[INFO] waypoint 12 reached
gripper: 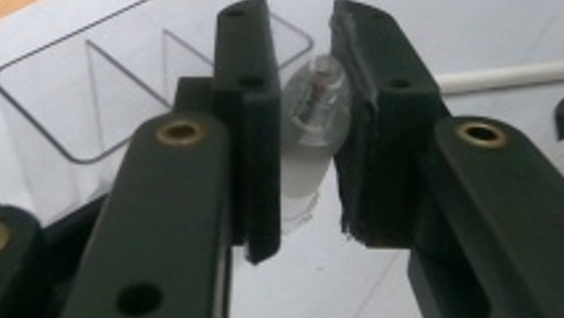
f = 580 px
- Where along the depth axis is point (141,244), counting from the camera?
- approx. 6.1 centimeters
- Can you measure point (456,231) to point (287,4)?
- approx. 37.6 centimeters
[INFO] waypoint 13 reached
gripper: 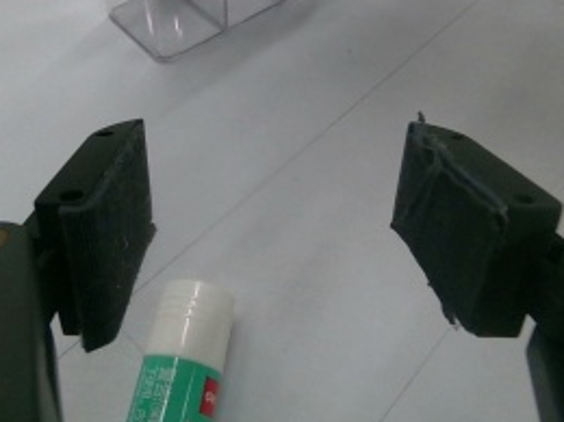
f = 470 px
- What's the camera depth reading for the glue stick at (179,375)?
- approx. 13.6 centimeters
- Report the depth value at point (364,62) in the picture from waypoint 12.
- approx. 9.7 centimeters
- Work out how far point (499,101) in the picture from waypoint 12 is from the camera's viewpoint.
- approx. 38.3 centimeters
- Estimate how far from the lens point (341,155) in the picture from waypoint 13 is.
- approx. 21.6 centimeters
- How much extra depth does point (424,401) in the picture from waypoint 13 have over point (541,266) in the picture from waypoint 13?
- approx. 8.0 centimeters
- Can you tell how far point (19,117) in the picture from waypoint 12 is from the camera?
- approx. 20.0 centimeters
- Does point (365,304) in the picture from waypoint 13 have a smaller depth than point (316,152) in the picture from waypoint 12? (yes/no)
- no
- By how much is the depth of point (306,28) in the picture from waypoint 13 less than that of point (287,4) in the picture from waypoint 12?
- 16.7 centimeters
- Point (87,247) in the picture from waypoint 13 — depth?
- approx. 7.6 centimeters
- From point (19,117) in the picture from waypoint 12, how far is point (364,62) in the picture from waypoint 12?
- approx. 14.9 centimeters
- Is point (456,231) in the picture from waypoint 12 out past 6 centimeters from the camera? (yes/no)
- yes
